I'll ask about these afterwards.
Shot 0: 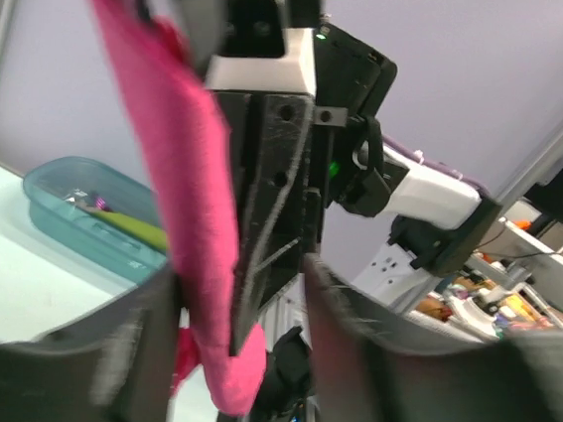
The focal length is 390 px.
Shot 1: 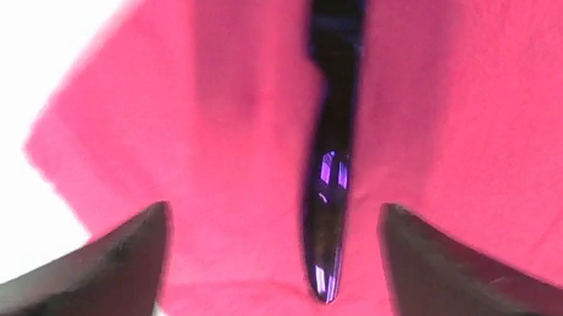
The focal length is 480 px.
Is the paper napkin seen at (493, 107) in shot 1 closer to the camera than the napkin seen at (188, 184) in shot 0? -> No
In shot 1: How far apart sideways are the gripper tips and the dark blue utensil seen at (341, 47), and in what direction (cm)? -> 2.1 cm to the right
